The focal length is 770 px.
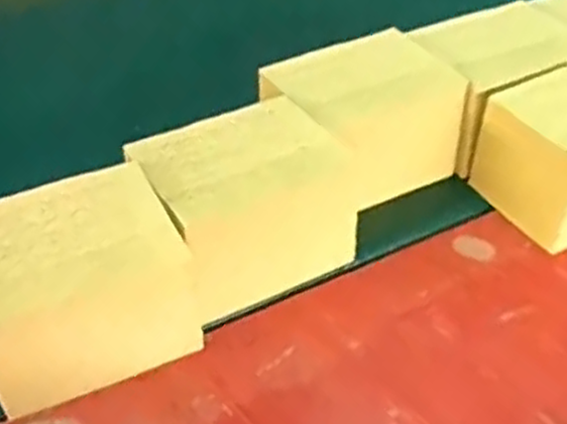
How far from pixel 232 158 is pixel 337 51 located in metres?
0.20

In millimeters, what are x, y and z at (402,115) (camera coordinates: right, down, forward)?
(104, -85, 682)

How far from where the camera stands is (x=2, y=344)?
1.759 ft

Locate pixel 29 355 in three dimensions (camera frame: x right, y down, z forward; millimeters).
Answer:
(-184, 104, 555)

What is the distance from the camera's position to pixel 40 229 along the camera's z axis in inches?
22.12

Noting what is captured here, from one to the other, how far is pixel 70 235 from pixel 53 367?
103 millimetres

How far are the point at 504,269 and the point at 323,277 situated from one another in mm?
169

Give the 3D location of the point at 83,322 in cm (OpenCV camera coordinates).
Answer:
(-14.9, 8.3, 57.0)

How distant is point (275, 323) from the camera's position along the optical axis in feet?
2.17

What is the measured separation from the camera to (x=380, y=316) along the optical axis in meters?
0.67

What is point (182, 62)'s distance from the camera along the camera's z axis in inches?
59.11

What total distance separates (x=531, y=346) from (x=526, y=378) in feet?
0.11

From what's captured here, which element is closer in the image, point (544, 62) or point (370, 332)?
point (370, 332)

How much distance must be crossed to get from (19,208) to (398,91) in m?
0.33

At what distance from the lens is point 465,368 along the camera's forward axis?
0.63 m

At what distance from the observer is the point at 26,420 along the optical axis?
576 mm

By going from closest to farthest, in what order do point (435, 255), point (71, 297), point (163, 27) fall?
point (71, 297)
point (435, 255)
point (163, 27)

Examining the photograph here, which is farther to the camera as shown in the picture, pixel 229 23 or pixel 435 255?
pixel 229 23

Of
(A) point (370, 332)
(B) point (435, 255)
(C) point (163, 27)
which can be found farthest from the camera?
(C) point (163, 27)

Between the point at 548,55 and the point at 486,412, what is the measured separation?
374 millimetres

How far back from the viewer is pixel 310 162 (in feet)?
2.12

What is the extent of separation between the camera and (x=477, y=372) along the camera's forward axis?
2.069 ft
